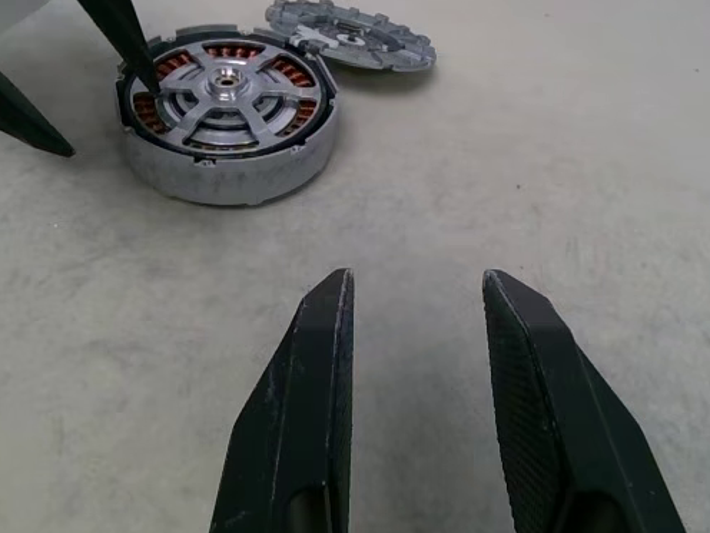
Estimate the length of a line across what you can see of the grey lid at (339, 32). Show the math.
True span: about 8.7 cm
Edge pixels: (267, 14), (436, 58)
Span in pixels = sqrt((436 - 267)^2 + (58 - 14)^2) = 175 px
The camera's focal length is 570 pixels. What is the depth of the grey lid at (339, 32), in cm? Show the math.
Depth = focal length * true span / span in pixels = 570 * 8.7 / 175 = 28.3 cm
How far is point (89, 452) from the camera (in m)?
0.157
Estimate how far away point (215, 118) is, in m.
0.218
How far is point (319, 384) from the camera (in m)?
0.071
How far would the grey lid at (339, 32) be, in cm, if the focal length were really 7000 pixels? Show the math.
Depth = focal length * true span / span in pixels = 7000 * 8.7 / 175 = 348.0 cm
